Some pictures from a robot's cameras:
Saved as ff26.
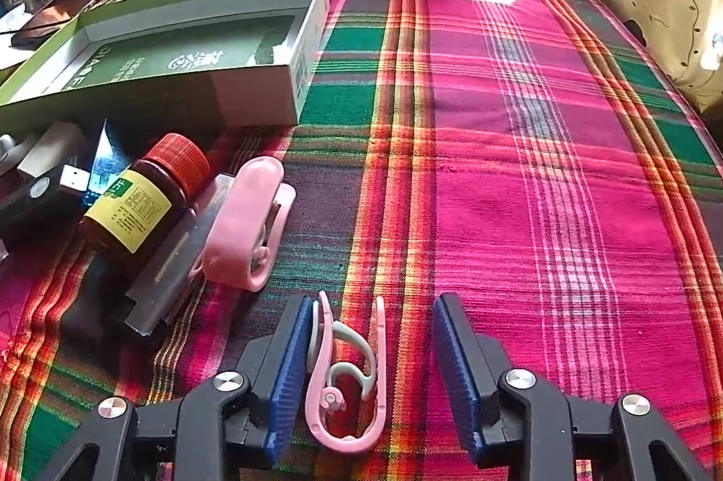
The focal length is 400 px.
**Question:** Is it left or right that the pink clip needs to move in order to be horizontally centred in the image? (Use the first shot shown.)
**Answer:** right

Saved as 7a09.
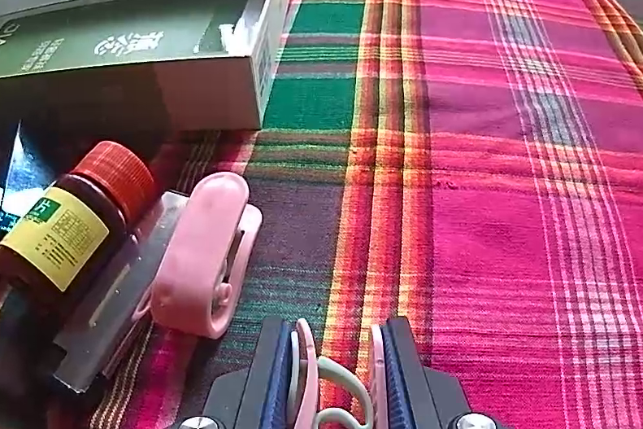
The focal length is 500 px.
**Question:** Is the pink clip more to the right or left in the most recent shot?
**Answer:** left

